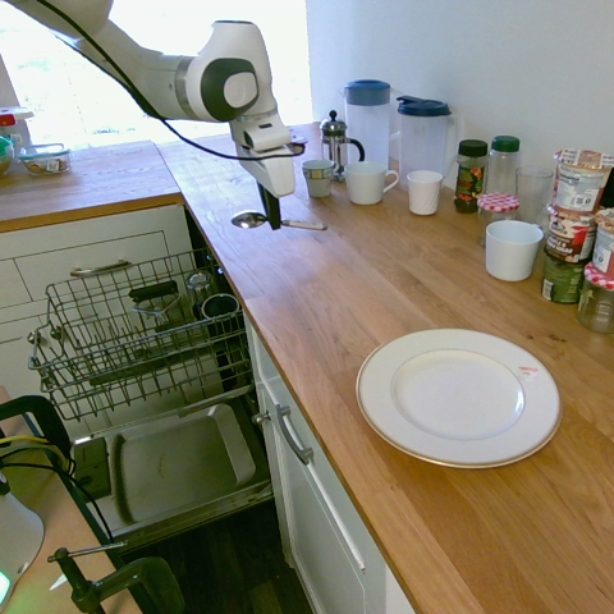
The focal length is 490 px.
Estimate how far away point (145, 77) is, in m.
0.712
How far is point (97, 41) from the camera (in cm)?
62.8
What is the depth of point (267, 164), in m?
0.786
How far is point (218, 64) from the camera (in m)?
0.683
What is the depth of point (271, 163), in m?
0.788
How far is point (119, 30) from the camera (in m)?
0.660
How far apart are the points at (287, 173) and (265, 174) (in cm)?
4.8
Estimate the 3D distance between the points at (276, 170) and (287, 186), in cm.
3.0
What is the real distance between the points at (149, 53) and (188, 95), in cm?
10.0
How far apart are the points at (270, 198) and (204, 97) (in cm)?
23.6
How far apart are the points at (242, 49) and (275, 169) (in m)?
0.176
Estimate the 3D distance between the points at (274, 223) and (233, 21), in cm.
33.7
